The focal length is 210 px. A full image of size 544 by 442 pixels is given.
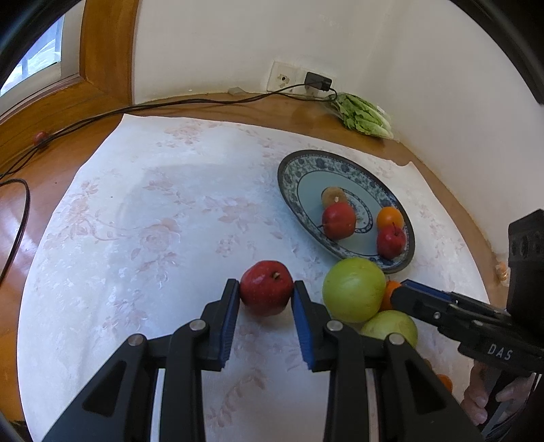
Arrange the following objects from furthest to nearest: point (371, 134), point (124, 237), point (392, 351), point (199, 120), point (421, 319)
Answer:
point (371, 134), point (199, 120), point (124, 237), point (421, 319), point (392, 351)

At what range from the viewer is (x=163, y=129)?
23.8cm

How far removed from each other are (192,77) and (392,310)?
19.44 inches

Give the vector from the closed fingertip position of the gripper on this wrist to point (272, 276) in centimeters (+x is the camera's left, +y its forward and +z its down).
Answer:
(-0.4, -2.0, -1.3)

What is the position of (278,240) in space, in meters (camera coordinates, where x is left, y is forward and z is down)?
(-0.011, 0.171, 0.004)

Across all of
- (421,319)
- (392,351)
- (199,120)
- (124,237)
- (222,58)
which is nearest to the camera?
(392,351)

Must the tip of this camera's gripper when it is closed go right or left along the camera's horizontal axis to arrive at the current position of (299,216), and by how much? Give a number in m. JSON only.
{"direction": "right", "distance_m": 0.031}

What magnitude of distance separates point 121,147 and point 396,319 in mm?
319

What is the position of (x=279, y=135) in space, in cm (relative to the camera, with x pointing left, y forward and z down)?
(-2.4, 30.1, -15.5)

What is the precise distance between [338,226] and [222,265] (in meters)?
0.097

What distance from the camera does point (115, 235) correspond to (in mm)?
133

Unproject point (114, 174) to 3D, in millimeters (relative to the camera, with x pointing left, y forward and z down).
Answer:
(154, 169, -63)

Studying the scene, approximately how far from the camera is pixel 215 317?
0.278 feet

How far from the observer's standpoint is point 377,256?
0.182m

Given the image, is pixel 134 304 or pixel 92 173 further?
pixel 92 173

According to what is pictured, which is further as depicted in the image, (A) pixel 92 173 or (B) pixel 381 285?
(A) pixel 92 173

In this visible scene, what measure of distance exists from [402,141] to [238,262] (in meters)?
0.749

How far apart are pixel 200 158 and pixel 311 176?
5.06 inches

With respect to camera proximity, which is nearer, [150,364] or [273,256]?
[150,364]

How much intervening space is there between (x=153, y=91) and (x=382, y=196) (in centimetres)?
44.6

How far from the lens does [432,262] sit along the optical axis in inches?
8.43

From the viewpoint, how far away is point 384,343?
6.5 centimetres

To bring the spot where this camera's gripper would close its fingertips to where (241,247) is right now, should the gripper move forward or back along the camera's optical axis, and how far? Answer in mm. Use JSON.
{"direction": "forward", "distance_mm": 27}

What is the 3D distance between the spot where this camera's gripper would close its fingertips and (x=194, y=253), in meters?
0.056

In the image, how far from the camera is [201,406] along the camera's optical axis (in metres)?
0.046

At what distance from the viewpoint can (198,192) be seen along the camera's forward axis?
0.592 ft

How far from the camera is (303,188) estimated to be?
0.214 m
